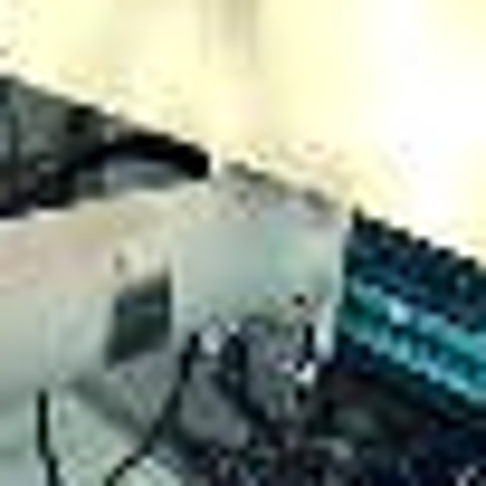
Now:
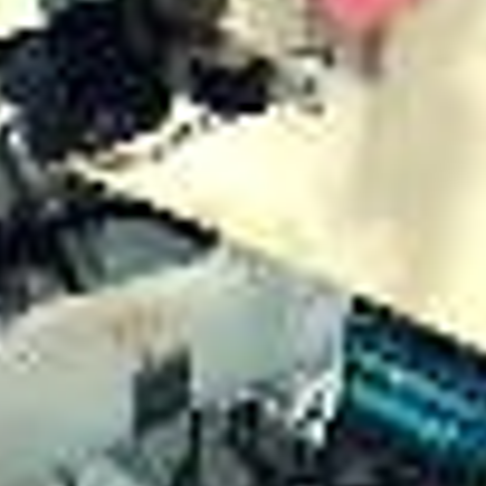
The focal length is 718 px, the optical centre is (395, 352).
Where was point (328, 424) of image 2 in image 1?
[323, 364]
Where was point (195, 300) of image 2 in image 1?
[180, 218]
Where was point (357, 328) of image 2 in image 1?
[356, 257]
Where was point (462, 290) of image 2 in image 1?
[467, 204]
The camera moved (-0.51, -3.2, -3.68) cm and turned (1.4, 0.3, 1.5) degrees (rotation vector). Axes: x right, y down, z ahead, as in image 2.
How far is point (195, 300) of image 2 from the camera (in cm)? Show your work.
Same point in image 1: (180, 218)
Lens distortion: too large to triangulate
Depth by eye ~ 44.4 cm
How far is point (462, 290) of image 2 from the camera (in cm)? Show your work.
Same point in image 1: (467, 204)
Lens distortion: small
Without the rotation = (467, 204) rotated by (-1.4, -0.3, -1.5) degrees = (459, 220)
Shift in y = 220 - 290 = -70 px
Pixels from centre = 220 - 352 = -132 px
Depth = (focal length * move down - pixels from centre * move ahead) / shift = (718 * (-3.2) - (-132) * (-3.68)) / (-70) = (-2297.6 - 485.76) / (-70) = -2783.36 / (-70) = 39.8 cm
